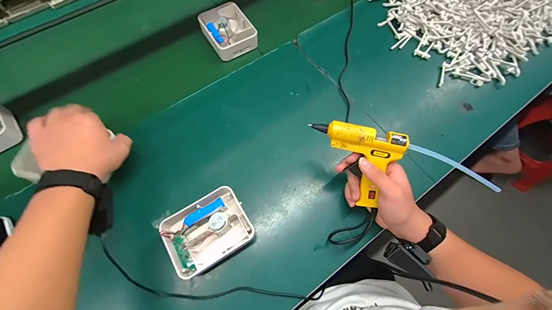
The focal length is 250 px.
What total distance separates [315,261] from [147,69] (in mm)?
540

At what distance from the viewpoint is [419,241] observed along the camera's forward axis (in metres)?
0.380

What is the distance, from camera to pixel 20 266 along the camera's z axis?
9.71 inches

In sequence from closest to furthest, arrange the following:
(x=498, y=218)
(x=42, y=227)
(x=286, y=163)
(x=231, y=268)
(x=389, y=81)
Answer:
(x=42, y=227), (x=231, y=268), (x=286, y=163), (x=389, y=81), (x=498, y=218)

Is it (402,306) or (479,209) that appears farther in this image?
(479,209)

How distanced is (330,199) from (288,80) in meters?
0.275

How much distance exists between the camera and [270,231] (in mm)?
429

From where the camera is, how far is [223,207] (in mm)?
422

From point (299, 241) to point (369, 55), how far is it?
0.443m

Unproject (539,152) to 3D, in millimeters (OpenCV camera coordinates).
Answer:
(1412, -15, 1343)

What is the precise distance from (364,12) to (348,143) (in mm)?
437

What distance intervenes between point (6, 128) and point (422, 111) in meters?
0.837

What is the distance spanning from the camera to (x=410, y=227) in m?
0.376

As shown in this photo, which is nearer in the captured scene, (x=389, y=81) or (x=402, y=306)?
(x=402, y=306)

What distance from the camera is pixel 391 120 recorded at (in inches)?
20.41

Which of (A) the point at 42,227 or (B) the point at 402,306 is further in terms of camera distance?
(B) the point at 402,306

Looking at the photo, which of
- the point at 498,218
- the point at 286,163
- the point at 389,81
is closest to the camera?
the point at 286,163

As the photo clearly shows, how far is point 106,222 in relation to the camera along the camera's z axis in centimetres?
34.9

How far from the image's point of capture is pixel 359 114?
0.526 meters

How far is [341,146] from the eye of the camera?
1.267 ft

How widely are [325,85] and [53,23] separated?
0.724 meters

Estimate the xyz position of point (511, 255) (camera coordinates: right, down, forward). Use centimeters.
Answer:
(95.7, 40.6, 101.6)

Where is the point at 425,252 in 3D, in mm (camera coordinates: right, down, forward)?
(225, 147, 377)
